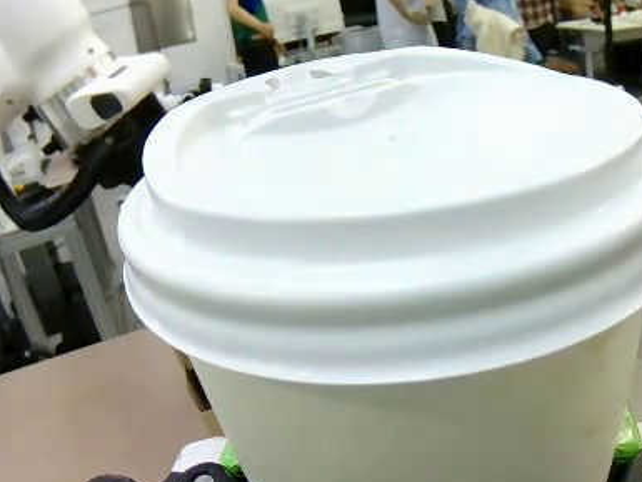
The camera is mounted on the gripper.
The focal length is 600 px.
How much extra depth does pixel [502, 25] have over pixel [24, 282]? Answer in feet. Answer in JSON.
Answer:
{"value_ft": 1.1}
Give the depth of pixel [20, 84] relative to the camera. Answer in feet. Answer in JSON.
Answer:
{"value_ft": 1.5}
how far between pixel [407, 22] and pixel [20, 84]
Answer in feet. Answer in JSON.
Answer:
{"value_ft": 9.5}
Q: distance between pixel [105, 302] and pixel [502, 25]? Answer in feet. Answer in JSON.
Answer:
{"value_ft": 6.8}
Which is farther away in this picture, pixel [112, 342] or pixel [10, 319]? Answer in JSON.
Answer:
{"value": "pixel [10, 319]"}
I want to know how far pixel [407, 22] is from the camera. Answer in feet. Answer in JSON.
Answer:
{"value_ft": 10.1}
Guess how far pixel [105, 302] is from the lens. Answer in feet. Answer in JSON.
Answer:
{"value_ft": 7.5}
